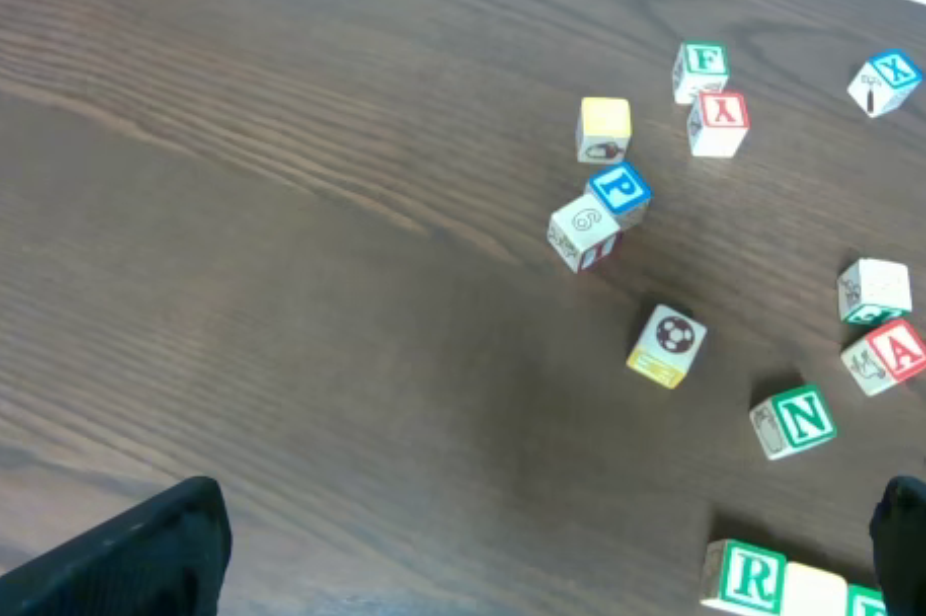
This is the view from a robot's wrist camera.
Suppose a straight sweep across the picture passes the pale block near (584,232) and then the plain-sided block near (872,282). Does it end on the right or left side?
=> right
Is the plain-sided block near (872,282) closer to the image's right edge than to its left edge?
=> yes
